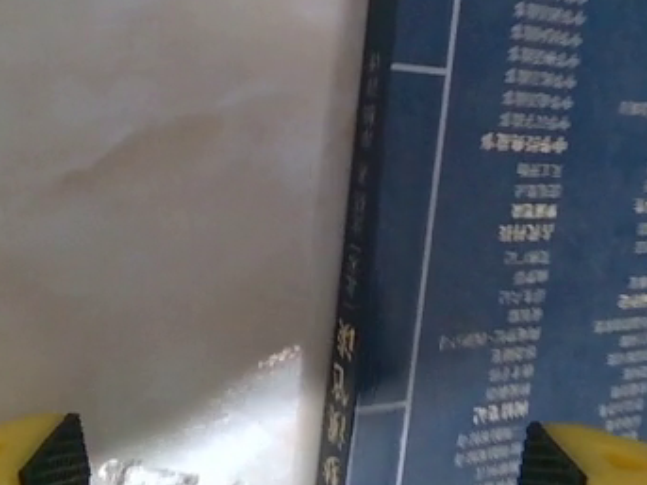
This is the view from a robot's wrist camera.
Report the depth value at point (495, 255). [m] 0.114 metres
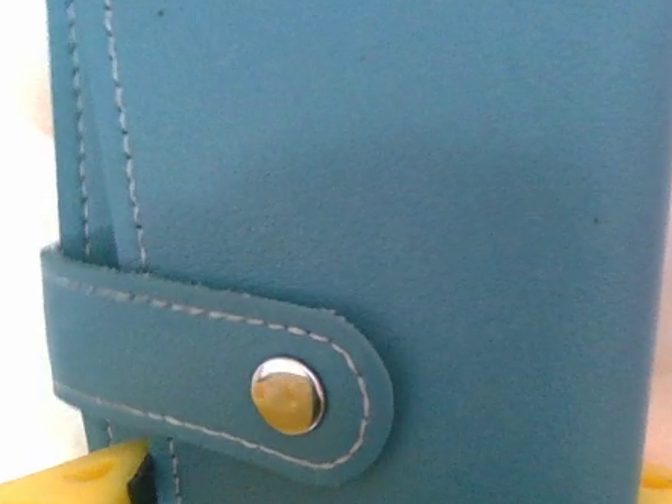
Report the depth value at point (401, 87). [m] 0.061 metres
